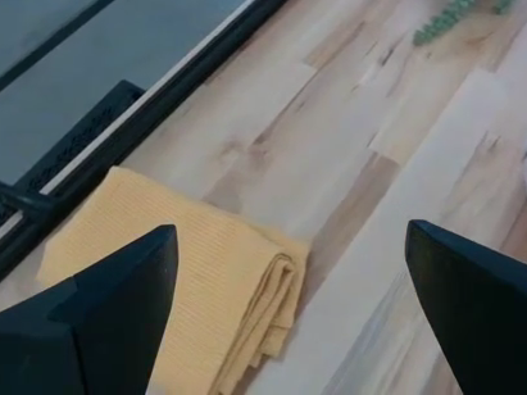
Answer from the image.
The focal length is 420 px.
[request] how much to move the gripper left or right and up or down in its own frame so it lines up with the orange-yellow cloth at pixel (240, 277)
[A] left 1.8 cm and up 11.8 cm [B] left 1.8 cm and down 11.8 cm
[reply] B
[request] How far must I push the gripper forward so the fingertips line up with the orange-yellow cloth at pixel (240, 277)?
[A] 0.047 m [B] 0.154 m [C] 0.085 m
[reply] B
